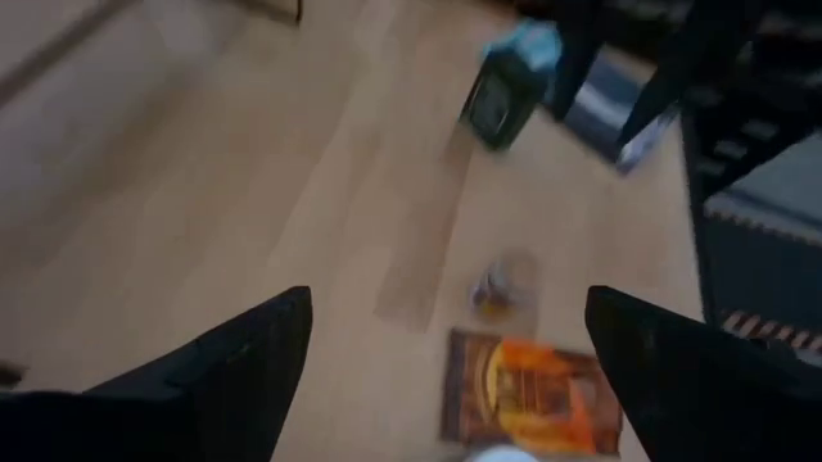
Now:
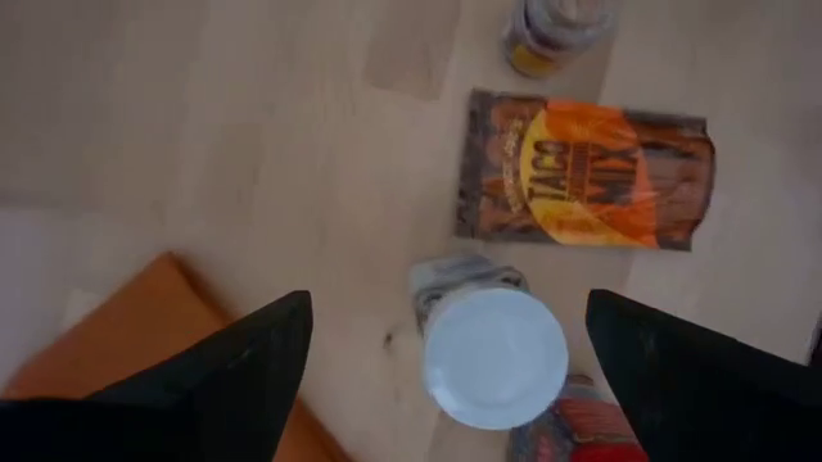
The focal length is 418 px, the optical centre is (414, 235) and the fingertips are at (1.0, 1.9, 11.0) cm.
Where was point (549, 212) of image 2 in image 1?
[513, 421]
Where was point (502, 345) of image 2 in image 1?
out of view
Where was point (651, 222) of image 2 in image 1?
[587, 432]
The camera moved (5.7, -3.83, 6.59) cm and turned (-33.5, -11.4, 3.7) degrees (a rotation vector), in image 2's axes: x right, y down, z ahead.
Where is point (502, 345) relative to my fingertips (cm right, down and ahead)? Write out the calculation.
Match in image 1: out of view, so can't triangulate
Depth ≈ 12.5 cm
Right of the camera = (x − centre x) × depth ÷ focal length = (502 − 414) × 12.5 ÷ 418 = 2.6 cm
Down from the camera = (y − centre y) × depth ÷ focal length = (345 − 235) × 12.5 ÷ 418 = 3.3 cm
From the fingertips = (right, down, depth) − fingertips = (2.6, 3.3, 12.5) − (1.0, 1.9, 11.0) = (1.6, 1.4, 1.5) cm
Between the fingers? no
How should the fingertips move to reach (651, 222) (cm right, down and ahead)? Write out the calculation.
Match in image 1: (587, 432)
Lens distortion: small
Corrected for the turn = (587, 432) rotated by (33.5, 11.4, -3.7) degrees = (680, 166)
Disparity in y = 166 − 222 = -56 px
Pixels from centre = 166 − 235 = -69 px
Depth = (focal length × move down − pixels from centre × move ahead) ÷ disparity = (418 × (-3.83) − (-69) × 6.59) ÷ (-56) = (-1600.94 − (-454.71)) ÷ (-56) = -1146.23 ÷ (-56) = 20.5 cm
Right of the camera = (x − centre x) × depth ÷ focal length = (651 − 414) × 20.5 ÷ 418 = 11.6 cm
Down from the camera = (y − centre y) × depth ÷ focal length = (222 − 235) × 20.5 ÷ 418 = -0.6 cm
From the fingertips = (right, down, depth) − fingertips = (11.6, -0.6, 20.5) − (1.0, 1.9, 11.0) = (10.6, -2.5, 9.5) cm
Between the fingers? no
